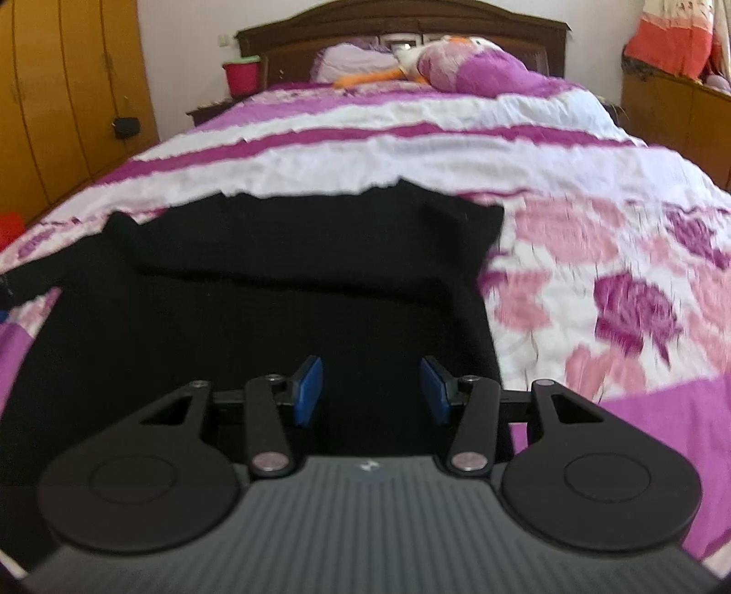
Input: Estimate how far the surface at (475,41) lies from the surface at (265,254) in the physical scene. Give it in mm.
Output: 1260 millimeters.
Input: Need the camera-distance difference: the surface at (119,129) minus the surface at (475,41). Give it in mm.
Output: 724 millimeters.
Input: Between the surface at (265,254) and the surface at (406,13), which is further from where the shot was taken?
Output: The surface at (406,13).
Input: closer one? the surface at (337,248) / the surface at (522,172)
Output: The surface at (337,248).
